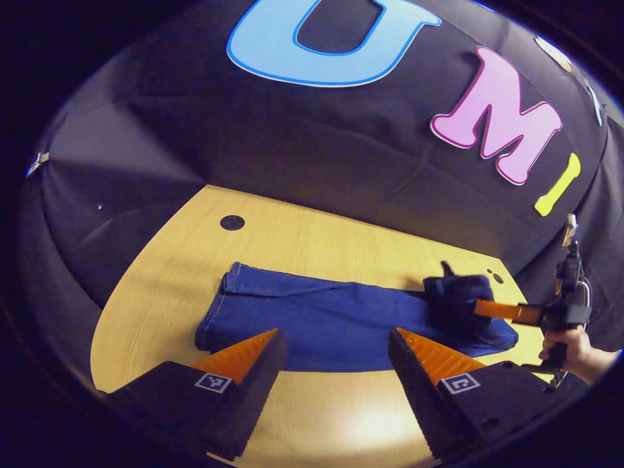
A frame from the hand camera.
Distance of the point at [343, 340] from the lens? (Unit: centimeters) 29.5 centimeters
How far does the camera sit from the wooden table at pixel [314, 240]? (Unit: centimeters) 48.1 centimeters
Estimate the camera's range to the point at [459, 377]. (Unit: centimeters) 5.7 centimeters
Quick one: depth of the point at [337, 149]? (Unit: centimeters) 38.5 centimeters
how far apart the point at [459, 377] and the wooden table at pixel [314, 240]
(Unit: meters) 0.431 meters
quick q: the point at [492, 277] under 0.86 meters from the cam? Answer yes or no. yes
